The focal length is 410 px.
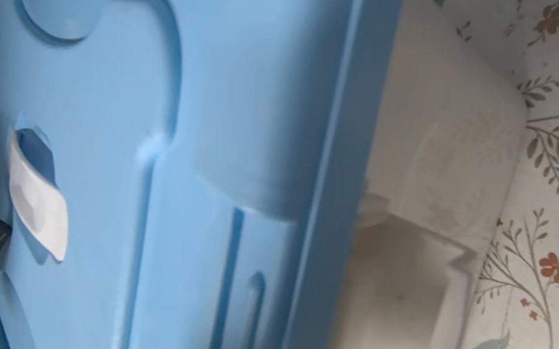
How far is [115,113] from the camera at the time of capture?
0.403 ft

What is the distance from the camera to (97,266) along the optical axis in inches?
5.27

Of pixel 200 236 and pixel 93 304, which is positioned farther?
pixel 93 304

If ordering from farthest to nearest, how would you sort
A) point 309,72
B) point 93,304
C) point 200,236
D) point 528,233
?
point 528,233 → point 93,304 → point 200,236 → point 309,72

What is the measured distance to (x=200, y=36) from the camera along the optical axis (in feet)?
0.294

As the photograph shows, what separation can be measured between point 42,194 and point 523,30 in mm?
231

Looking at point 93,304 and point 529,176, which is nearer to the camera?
point 93,304

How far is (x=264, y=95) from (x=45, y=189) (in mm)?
139

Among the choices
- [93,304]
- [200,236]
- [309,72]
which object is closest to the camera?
[309,72]

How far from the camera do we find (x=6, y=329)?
0.247 m

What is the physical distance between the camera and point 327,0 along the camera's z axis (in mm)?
62

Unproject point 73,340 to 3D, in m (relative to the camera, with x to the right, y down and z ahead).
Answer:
(-0.069, 0.054, 0.152)

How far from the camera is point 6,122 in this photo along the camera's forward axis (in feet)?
0.804

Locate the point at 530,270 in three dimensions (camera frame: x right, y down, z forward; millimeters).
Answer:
(127, 45, 192)

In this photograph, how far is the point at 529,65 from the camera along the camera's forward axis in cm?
19.5

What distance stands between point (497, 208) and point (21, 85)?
0.236 meters

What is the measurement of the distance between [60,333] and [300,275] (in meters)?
0.130

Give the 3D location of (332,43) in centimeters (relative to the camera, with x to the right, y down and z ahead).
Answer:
(0.8, -1.9, 6.3)

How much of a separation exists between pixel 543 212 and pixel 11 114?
0.899 feet

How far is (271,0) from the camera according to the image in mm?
65

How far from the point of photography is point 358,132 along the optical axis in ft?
0.227

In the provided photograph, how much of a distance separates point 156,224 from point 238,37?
2.12 inches
